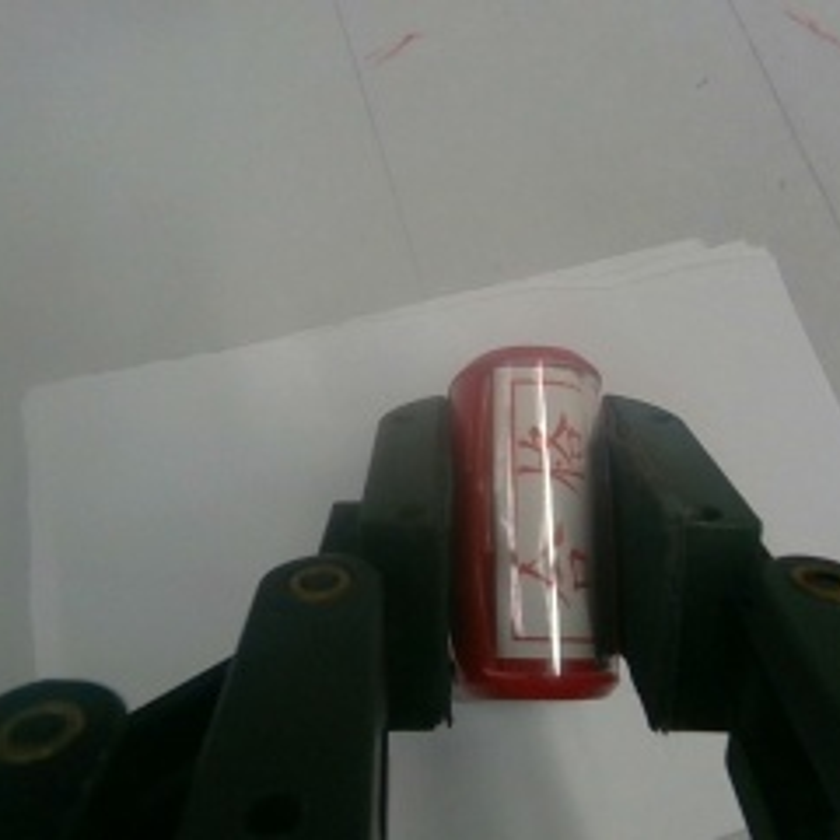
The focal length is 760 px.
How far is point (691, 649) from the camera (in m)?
0.07
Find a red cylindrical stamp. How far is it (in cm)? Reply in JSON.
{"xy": [526, 390], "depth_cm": 9.5}
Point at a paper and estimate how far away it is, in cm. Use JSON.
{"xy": [197, 453], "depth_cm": 13.8}
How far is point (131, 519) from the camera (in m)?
0.13
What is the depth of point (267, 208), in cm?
15.5
